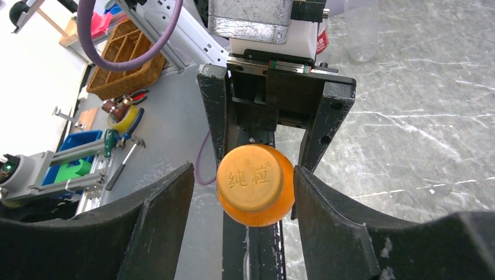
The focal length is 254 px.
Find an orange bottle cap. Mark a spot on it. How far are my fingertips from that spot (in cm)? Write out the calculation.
Where the fingertips would meet: pixel (242, 170), depth ≈ 14.9 cm
Orange bottle cap: pixel (254, 178), depth ≈ 14.6 cm
Forward = object depth − fingertip depth = 14.6 − 14.9 = -0.3 cm
Right of the fingertips ≈ 0.7 cm
Down from the fingertips ≈ 0.4 cm
Total distance = √(forward² + right² + down²) = √((-0.3)² + 0.7² + 0.4²) = 0.9 cm
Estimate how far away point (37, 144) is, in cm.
235.7
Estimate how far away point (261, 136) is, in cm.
51.4
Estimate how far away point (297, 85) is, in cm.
18.3
